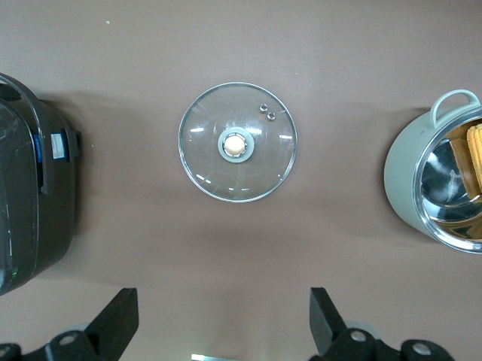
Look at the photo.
Q: Would a person carrying the lid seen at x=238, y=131 over to the pale loop handle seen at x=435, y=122 have to move it toward the right or the left side of the photo?
A: right
Q: Taking the pot seen at x=412, y=187 as the fixed target, in which direction, right or left, must the lid travel within the frame?
A: right
Q: Considering the gripper fingers open to 580 millimeters, is the lid narrow enough to fit between them?
A: yep
Q: In the image, is the pot seen at x=412, y=187 down or up with respect to the lid?
A: down
Q: Does the pale loop handle need to move down or up in the image so that it reaches the pot seen at x=412, y=187?
A: down
